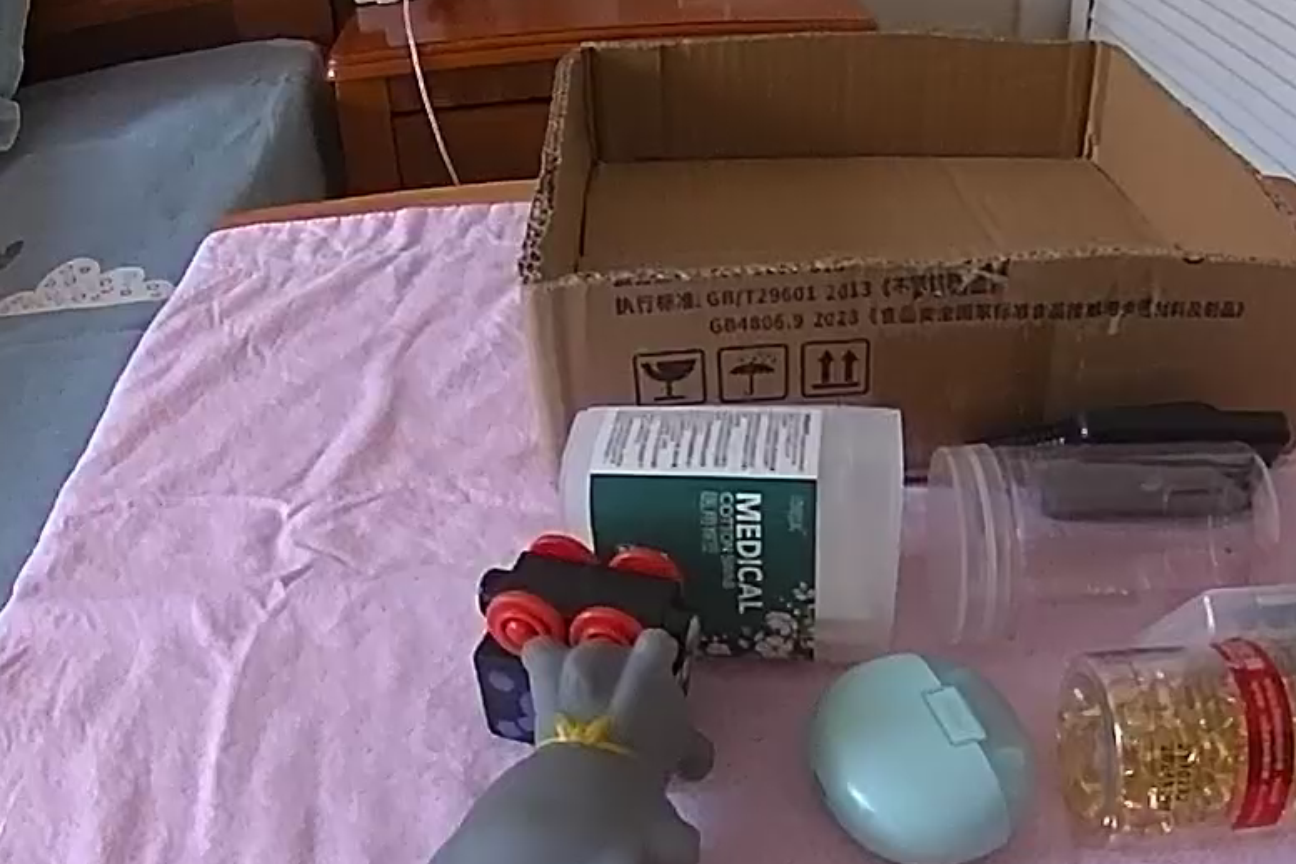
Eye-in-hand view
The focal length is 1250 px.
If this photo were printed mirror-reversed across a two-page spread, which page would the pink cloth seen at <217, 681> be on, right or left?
right
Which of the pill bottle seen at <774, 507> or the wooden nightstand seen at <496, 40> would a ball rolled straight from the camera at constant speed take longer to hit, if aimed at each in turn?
the wooden nightstand
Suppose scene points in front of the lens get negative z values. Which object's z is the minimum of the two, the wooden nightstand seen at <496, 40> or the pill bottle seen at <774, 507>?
the wooden nightstand
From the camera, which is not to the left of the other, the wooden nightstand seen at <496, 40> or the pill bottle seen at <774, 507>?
the pill bottle
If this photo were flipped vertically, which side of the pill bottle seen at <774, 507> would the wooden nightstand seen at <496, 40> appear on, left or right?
left
